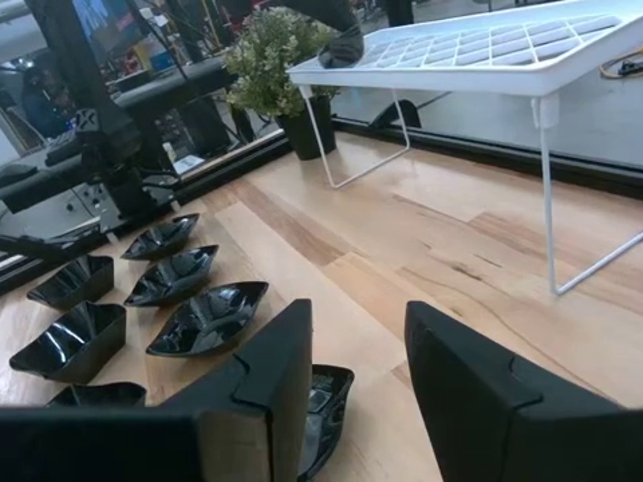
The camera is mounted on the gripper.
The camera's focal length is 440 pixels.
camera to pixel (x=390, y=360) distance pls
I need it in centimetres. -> The camera is 28.6 cm from pixel (x=390, y=360).
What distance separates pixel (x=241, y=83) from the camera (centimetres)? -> I'd estimate 63.3 cm.
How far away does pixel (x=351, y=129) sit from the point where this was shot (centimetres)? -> I'd say 71.7 cm.
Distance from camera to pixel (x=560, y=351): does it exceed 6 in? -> yes
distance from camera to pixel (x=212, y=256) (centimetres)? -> The camera is 44.7 cm from pixel (x=212, y=256).
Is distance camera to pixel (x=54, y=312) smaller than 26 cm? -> no
